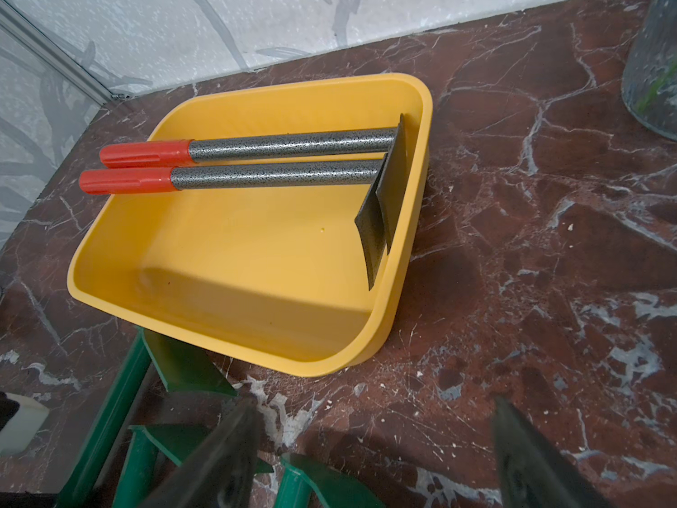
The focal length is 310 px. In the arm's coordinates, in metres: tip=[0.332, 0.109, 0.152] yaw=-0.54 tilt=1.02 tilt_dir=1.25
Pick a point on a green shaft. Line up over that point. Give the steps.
Green shaft: pixel (109, 416)
Where the gripper would land: (442, 421)
Error right in the image ≈ -0.298 m
Error up in the image ≈ 0.001 m
Image right, in the arm's axes = (cos(yaw), sin(yaw)) = (cos(-0.54), sin(-0.54)) = (0.858, -0.514)
Image up, in the arm's axes = (-sin(yaw), cos(yaw)) = (0.514, 0.858)
Move = error right × image right + error up × image up = -0.298 × (0.858, -0.514) + 0.001 × (0.514, 0.858) = (-0.255, 0.154) m
Target = tip + move = (0.332, 0.109) + (-0.255, 0.154) = (0.077, 0.263) m
Length of the move = √((-0.255)² + 0.154²) = 0.298 m
Lined up before the move (within 0.02 m)? 0.298 ≥ 0.02, so no
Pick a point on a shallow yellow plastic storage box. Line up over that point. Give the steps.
Shallow yellow plastic storage box: pixel (230, 269)
Where the gripper would land: (442, 421)
Error right in the image ≈ -0.216 m
Error up in the image ≈ 0.134 m
Image right, in the arm's axes = (cos(yaw), sin(yaw)) = (cos(-0.54), sin(-0.54)) = (0.858, -0.514)
Image up, in the arm's axes = (-sin(yaw), cos(yaw)) = (0.514, 0.858)
Move = error right × image right + error up × image up = -0.216 × (0.858, -0.514) + 0.134 × (0.514, 0.858) = (-0.116, 0.226) m
Target = tip + move = (0.332, 0.109) + (-0.116, 0.226) = (0.216, 0.335) m
Length of the move = √((-0.116)² + 0.226²) = 0.254 m
Lined up before the move (within 0.02 m)? 0.254 ≥ 0.02, so no
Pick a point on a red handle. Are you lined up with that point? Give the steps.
Red handle: pixel (158, 152)
Where the gripper would land: (442, 421)
Error right in the image ≈ -0.268 m
Error up in the image ≈ 0.233 m
Image right, in the arm's axes = (cos(yaw), sin(yaw)) = (cos(-0.54), sin(-0.54)) = (0.858, -0.514)
Image up, in the arm's axes = (-sin(yaw), cos(yaw)) = (0.514, 0.858)
Move = error right × image right + error up × image up = -0.268 × (0.858, -0.514) + 0.233 × (0.514, 0.858) = (-0.110, 0.338) m
Target = tip + move = (0.332, 0.109) + (-0.110, 0.338) = (0.222, 0.447) m
Length of the move = √((-0.110)² + 0.338²) = 0.355 m
Lined up (within 0.02 m)? 0.355 ≥ 0.02, so no
